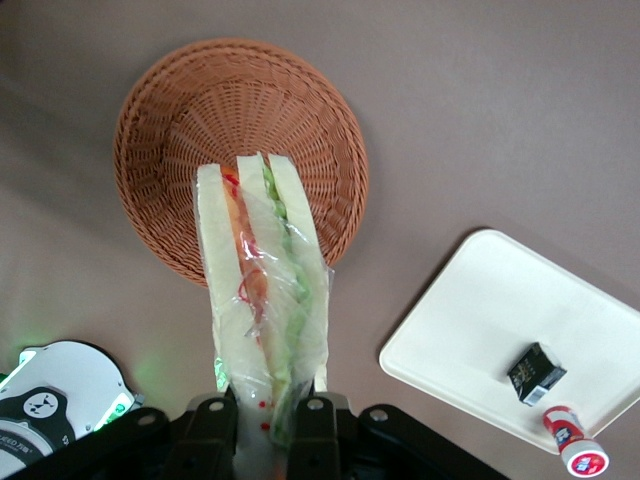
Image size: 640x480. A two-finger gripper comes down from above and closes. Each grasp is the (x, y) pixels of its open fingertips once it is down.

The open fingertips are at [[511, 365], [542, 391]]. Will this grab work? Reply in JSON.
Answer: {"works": true}

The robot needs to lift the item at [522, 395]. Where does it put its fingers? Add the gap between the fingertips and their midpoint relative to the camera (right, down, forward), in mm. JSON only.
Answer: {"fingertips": [[508, 389], [558, 352]], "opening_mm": 89, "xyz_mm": [303, 182, 555]}

